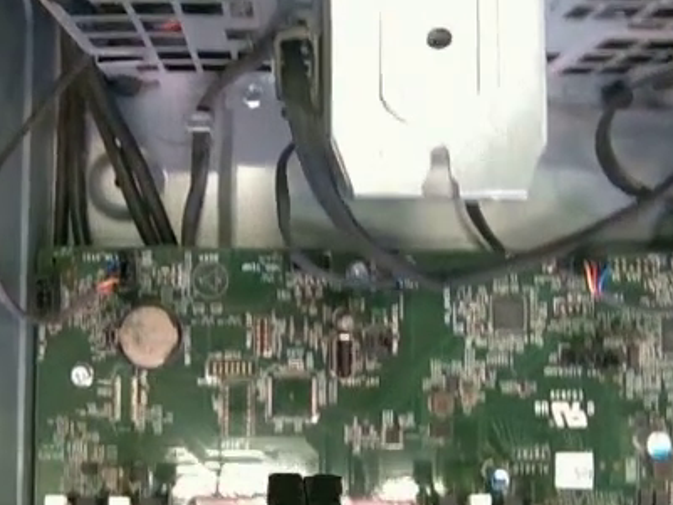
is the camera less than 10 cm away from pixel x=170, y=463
No
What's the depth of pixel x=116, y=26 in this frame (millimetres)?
It's about 185 mm away.
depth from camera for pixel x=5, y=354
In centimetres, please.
Depth: 20.0 cm.
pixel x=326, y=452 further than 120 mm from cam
Yes
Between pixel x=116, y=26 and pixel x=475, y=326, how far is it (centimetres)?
~15.1 cm
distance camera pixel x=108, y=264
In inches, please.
8.7 in.
